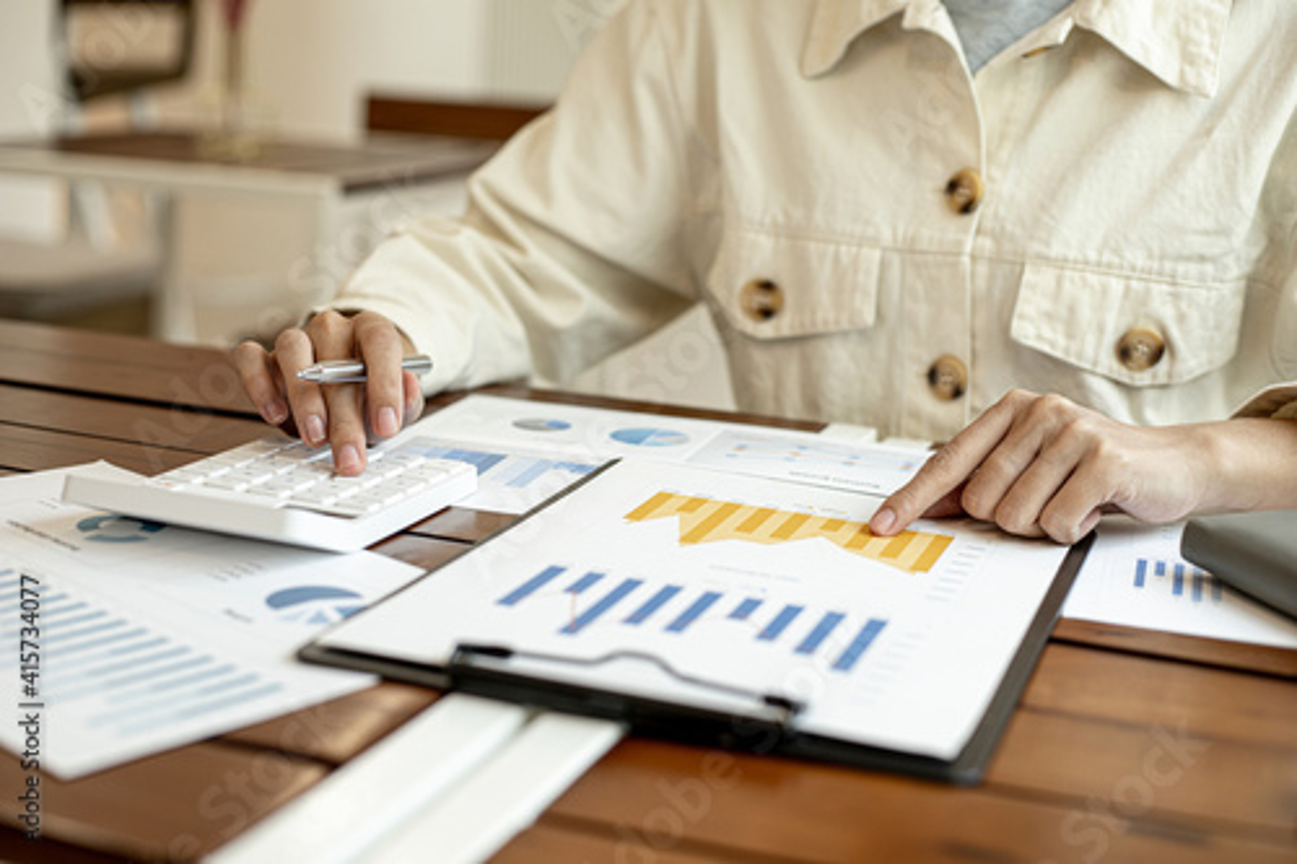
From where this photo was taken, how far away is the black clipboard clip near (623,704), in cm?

73.8 cm.

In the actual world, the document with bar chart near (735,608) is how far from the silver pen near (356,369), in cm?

29.5 cm.

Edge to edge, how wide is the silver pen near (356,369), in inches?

0.4 in.

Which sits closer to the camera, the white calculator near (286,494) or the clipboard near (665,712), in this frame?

The clipboard.

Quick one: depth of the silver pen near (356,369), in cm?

104.7 cm.

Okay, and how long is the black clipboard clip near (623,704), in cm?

11.3 cm.

